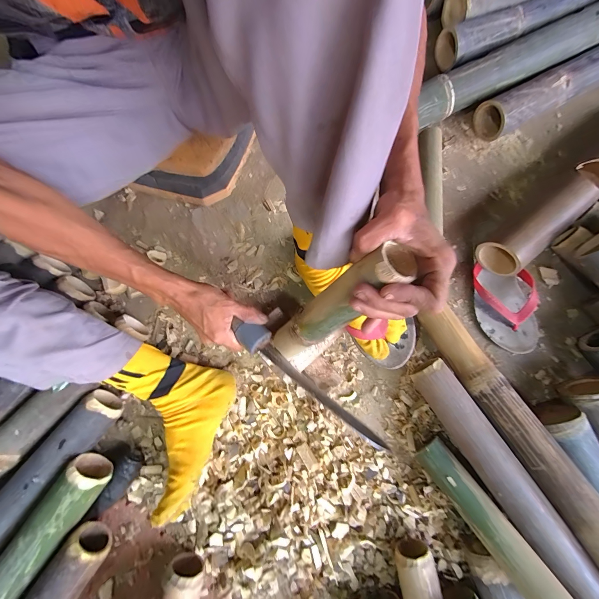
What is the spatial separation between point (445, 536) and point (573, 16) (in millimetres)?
984

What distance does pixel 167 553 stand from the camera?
45.2 cm

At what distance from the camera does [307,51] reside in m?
0.162

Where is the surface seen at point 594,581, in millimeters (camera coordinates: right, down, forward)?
(355, 339, 339)

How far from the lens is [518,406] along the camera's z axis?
1.315 feet

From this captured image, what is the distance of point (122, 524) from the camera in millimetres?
459

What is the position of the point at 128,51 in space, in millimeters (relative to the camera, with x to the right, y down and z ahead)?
(-191, -277, 326)

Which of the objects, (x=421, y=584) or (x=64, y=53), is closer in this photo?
(x=64, y=53)

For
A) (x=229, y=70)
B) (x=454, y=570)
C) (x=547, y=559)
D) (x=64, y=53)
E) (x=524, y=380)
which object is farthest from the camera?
(x=524, y=380)

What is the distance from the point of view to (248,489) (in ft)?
1.502

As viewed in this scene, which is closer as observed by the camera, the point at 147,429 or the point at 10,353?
the point at 10,353

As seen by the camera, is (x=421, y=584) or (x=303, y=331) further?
(x=421, y=584)

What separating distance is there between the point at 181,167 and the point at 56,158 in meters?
0.160

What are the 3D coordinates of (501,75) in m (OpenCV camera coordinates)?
(0.391, -0.434, 0.549)

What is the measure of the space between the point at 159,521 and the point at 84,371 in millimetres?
217

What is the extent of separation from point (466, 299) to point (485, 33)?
0.532m

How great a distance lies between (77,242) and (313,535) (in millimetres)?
509

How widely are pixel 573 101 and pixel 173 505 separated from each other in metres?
1.032

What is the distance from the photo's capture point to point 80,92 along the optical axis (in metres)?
0.337

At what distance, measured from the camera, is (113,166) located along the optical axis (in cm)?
38.9

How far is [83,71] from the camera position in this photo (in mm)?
333

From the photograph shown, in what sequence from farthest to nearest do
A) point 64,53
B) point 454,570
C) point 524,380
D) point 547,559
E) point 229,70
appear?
point 524,380 → point 454,570 → point 547,559 → point 64,53 → point 229,70

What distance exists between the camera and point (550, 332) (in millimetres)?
496
